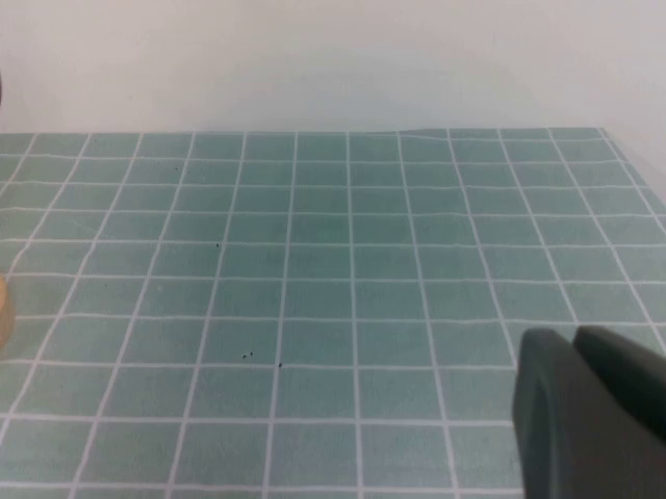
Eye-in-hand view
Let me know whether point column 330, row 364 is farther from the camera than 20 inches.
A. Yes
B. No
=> B
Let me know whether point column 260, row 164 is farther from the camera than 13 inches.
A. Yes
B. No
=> A
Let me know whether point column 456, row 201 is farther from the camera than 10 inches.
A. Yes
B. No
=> A
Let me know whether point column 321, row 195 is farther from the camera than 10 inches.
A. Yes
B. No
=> A
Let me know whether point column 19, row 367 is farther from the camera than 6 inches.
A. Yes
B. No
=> A
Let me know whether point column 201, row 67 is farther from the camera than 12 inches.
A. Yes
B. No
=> A
